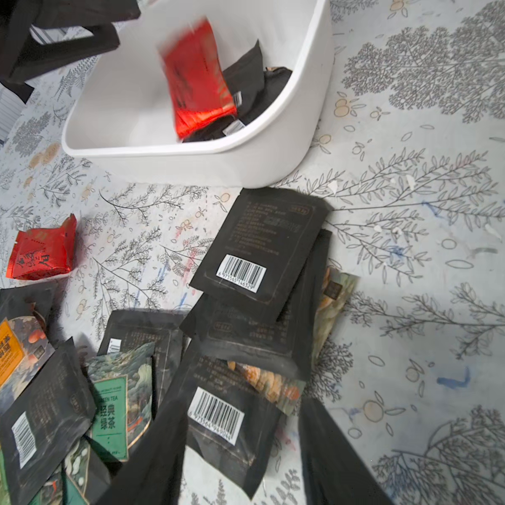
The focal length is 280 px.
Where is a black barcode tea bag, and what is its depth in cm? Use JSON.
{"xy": [218, 420], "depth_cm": 16.5}
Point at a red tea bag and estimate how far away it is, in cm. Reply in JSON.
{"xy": [196, 83], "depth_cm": 26.4}
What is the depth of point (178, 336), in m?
0.20
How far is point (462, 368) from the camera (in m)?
0.13
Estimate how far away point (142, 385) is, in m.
0.20
